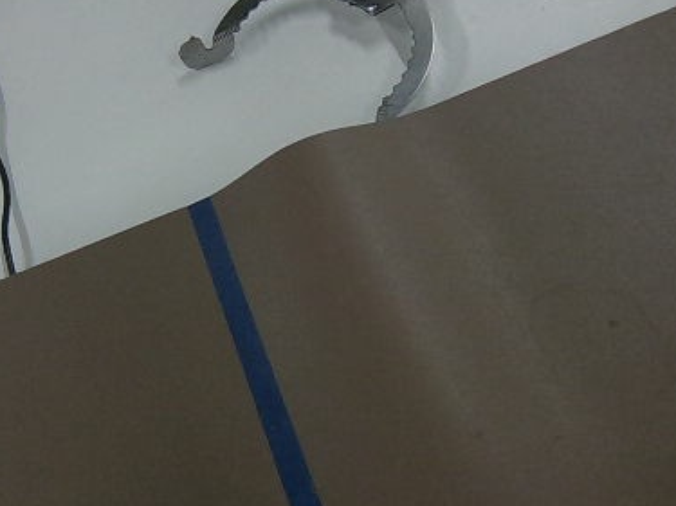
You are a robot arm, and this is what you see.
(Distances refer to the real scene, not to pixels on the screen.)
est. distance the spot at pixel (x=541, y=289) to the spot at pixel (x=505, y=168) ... 54 mm
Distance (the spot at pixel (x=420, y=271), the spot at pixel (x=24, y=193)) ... 288 mm
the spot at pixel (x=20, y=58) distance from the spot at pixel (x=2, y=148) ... 74 mm
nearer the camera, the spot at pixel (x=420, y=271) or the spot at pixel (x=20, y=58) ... The spot at pixel (x=420, y=271)
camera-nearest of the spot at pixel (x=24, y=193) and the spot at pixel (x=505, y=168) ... The spot at pixel (x=505, y=168)
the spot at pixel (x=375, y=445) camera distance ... 282 mm
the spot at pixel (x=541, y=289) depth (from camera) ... 301 mm
